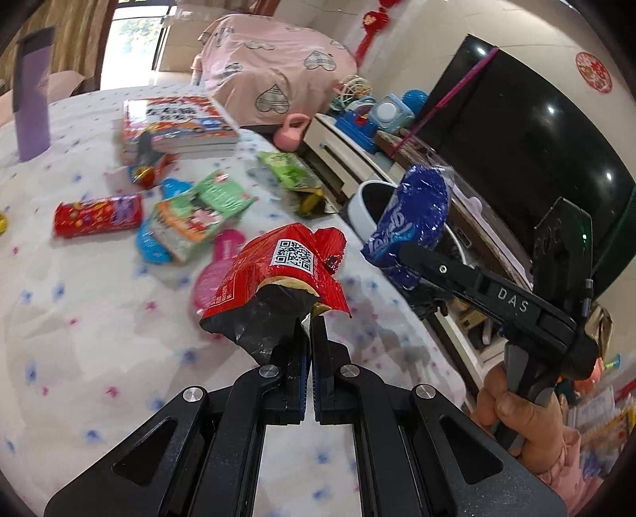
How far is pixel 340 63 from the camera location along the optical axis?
1163mm

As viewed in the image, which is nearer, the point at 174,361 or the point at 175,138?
the point at 174,361

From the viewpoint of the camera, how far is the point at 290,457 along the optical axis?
12.3 cm

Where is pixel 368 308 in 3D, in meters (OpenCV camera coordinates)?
(0.062, 0.046, 0.232)

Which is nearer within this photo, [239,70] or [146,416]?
[146,416]

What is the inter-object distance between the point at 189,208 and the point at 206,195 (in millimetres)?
24

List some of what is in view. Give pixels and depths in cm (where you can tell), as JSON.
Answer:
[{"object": "crumpled red snack bag", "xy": [278, 275], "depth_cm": 8.5}, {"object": "purple bottle", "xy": [32, 96]}, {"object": "white flowered tablecloth", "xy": [80, 338]}, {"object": "green-yellow pouch", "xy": [294, 179], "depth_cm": 29.3}, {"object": "pink wrapper", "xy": [215, 271], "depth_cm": 17.9}, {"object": "green carton", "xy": [195, 215], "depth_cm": 17.5}]

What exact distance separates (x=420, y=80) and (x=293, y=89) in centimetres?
77.7

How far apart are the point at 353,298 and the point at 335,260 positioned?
0.404 feet

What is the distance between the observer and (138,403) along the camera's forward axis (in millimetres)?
107

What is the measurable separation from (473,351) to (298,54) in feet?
6.16

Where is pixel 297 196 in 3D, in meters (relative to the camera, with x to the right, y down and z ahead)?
(-0.008, -0.072, 0.266)

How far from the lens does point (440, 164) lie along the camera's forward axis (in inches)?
40.47

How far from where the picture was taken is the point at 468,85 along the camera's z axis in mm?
720

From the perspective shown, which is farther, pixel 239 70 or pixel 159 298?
pixel 239 70

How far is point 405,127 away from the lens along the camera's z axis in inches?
43.40

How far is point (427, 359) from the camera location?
0.714ft

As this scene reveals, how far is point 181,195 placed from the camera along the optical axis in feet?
0.56
